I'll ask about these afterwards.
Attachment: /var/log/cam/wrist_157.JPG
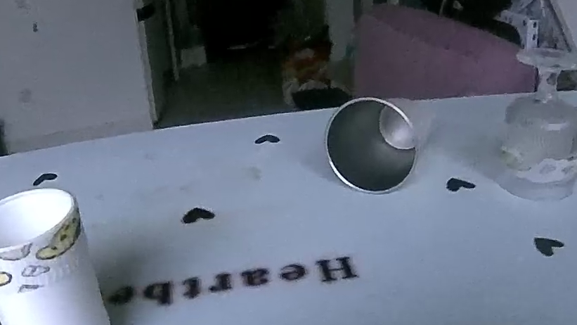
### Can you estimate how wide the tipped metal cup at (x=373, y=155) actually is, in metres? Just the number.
0.085

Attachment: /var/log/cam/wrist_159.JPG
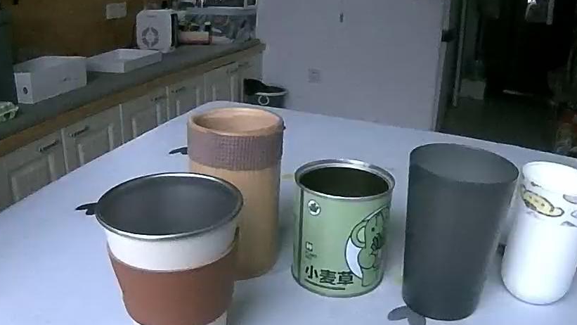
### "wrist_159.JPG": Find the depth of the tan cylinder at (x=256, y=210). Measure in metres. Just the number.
0.384

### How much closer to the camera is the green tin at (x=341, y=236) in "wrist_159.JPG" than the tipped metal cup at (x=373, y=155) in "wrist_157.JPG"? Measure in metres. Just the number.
0.102

